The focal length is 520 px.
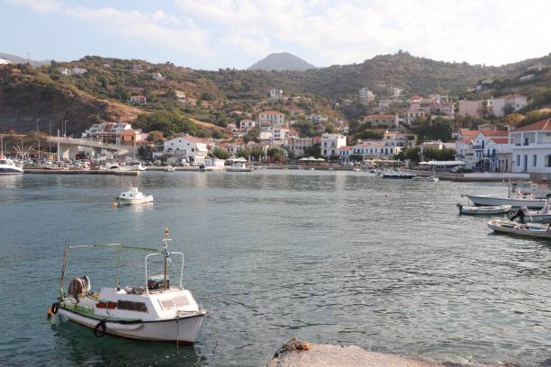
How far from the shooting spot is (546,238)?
3139cm

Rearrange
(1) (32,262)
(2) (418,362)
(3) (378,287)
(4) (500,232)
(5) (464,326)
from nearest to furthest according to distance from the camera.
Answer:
(2) (418,362) < (5) (464,326) < (3) (378,287) < (1) (32,262) < (4) (500,232)

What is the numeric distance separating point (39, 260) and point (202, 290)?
388 inches

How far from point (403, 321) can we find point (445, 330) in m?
1.33

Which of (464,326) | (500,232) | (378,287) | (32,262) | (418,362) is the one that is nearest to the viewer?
(418,362)

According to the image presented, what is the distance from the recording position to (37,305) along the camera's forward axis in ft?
60.1

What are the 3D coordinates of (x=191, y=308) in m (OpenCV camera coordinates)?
(-2.39, 3.57, 14.87)

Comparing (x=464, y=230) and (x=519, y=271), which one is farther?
(x=464, y=230)

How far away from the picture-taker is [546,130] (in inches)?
2985

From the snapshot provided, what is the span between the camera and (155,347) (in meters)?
14.8

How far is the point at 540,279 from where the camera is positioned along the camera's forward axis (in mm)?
22203

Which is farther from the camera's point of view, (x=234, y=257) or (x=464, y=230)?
(x=464, y=230)

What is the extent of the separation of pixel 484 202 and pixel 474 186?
28210mm

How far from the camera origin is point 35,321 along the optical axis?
16812 mm

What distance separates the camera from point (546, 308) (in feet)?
60.1

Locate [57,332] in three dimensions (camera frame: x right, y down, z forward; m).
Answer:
(-6.72, 4.58, 16.08)

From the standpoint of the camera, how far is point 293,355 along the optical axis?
1327 centimetres

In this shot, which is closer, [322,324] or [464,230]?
[322,324]

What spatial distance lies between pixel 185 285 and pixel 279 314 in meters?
4.94

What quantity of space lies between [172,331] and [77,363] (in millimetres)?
2572

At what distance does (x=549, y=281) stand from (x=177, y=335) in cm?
1597

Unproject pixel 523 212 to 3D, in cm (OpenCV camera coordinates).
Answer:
(1747, 206, 3681)

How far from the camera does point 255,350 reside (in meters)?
14.8
